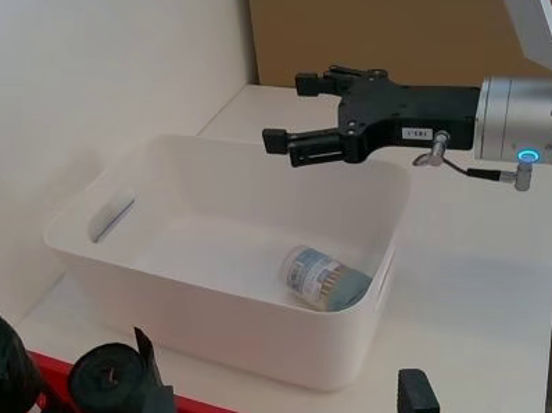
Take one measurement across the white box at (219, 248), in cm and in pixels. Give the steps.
Real span ≈ 21.8 cm
Edges: (197, 355), (241, 143)
Apparent span = √((241 − 197)² + (355 − 143)²) = 217 px
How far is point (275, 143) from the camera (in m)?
0.41
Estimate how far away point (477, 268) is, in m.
0.56
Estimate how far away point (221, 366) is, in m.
0.49
